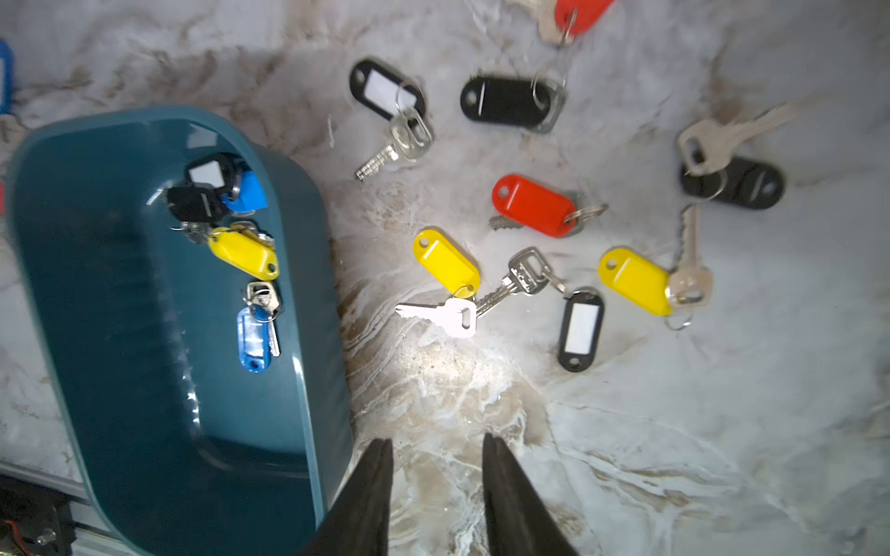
Input: Which direction of camera yaw, right or left, would bring the yellow tag seen at column 242, row 251 closer to the middle of the image?
Output: left
Input: Should I tell a person facing the camera to turn to their left from the yellow tag seen at column 242, row 251 to find the yellow-tagged key seen at column 440, row 257?
Output: yes
Input: If a left-to-right scan line sweeps across the photo, does it pass the gripper after or before the blue tag seen at column 255, row 354?
Output: after
